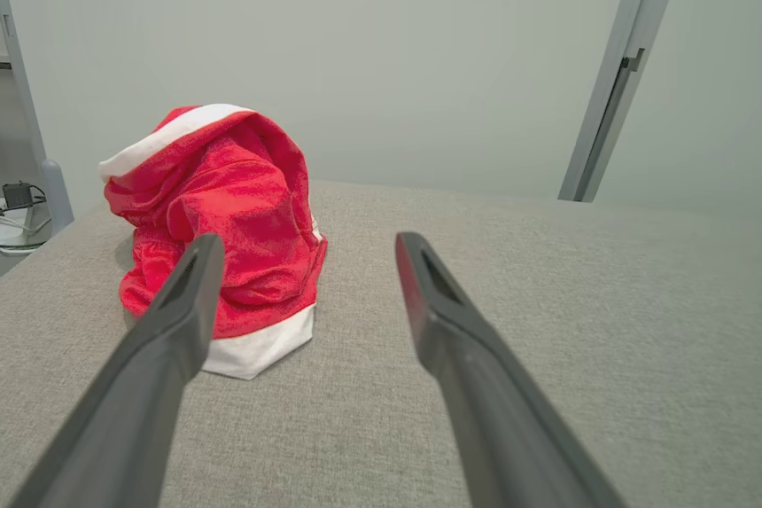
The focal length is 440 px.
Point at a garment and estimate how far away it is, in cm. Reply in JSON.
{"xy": [212, 175], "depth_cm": 27.0}
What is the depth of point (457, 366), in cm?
7.2
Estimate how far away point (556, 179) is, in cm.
75.3
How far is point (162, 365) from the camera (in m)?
0.07
